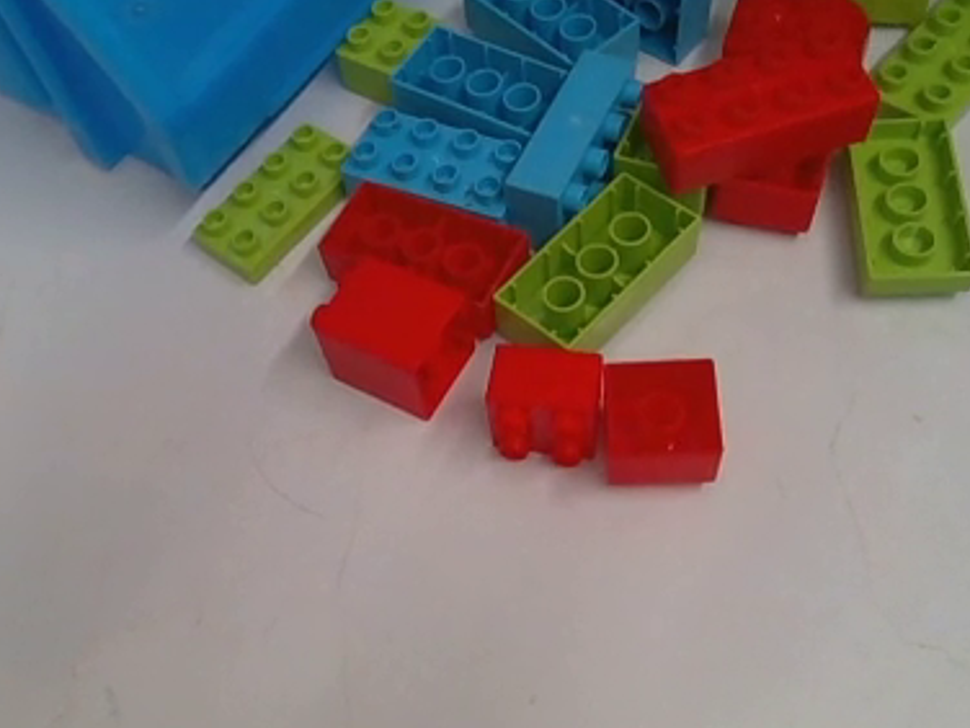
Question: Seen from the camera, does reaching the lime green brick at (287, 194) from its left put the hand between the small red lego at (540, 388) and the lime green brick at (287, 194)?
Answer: no

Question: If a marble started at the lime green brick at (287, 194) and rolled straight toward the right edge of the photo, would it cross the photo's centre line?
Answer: yes

